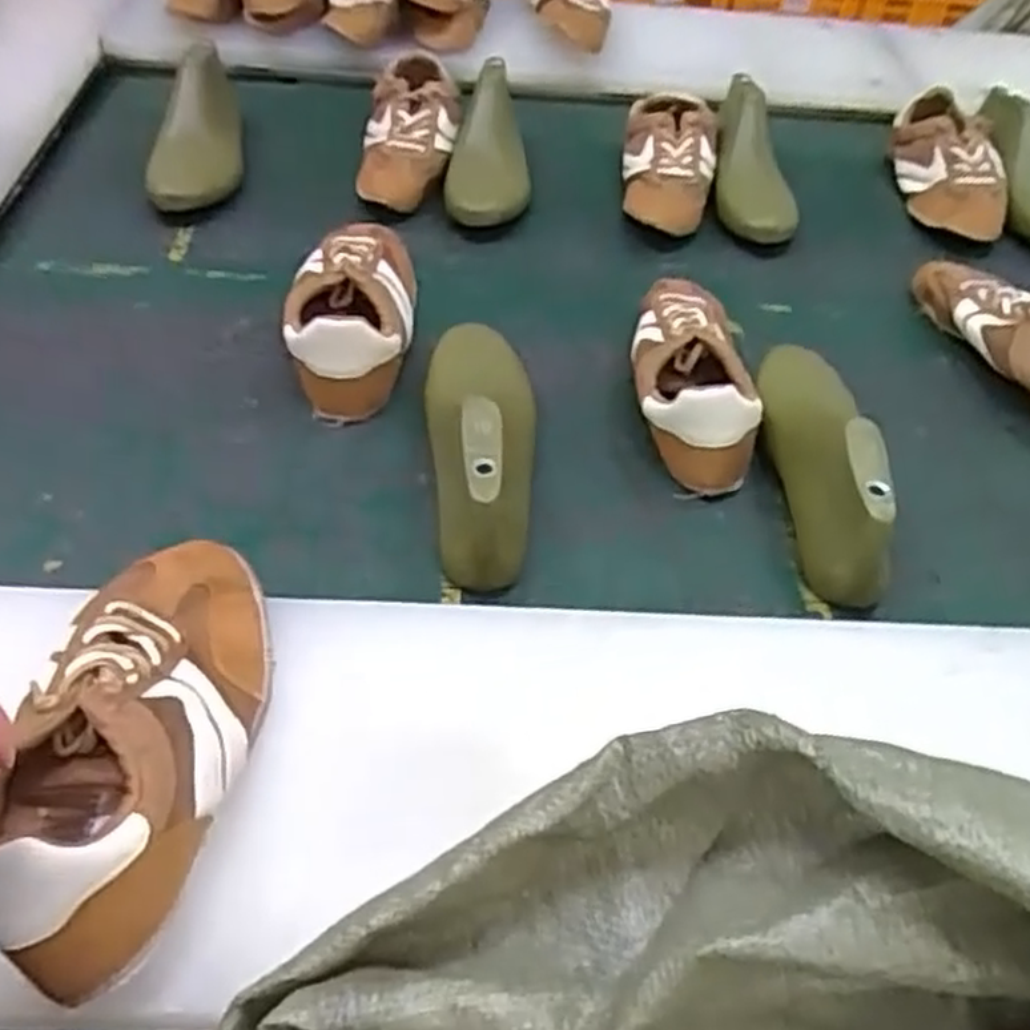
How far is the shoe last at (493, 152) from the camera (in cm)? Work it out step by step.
Edge pixels: (488, 58), (508, 222)
True size ≈ 18.0 cm
Size in the image = √((508 − 488)² + (222 − 58)²) = 165 px
Focal length ≈ 980 px
Depth = focal length × true size / size in the image = 980 × 18.0 / 165 = 106.9 cm
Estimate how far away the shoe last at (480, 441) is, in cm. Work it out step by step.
Edge pixels: (470, 323), (499, 590)
True size ≈ 20.4 cm
Size in the image = √((499 − 470)² + (590 − 323)²) = 269 px
Depth = focal length × true size / size in the image = 980 × 20.4 / 269 = 74.3 cm
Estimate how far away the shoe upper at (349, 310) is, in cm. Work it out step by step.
Edge pixels: (356, 222), (339, 422)
True size ≈ 17.2 cm
Size in the image = √((356 − 339)² + (422 − 222)²) = 201 px
Depth = focal length × true size / size in the image = 980 × 17.2 / 201 = 83.9 cm
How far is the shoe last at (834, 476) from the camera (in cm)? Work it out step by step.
Edge pixels: (791, 344), (868, 609)
True size ≈ 21.3 cm
Size in the image = √((868 − 791)² + (609 − 344)²) = 276 px
Depth = focal length × true size / size in the image = 980 × 21.3 / 276 = 75.6 cm
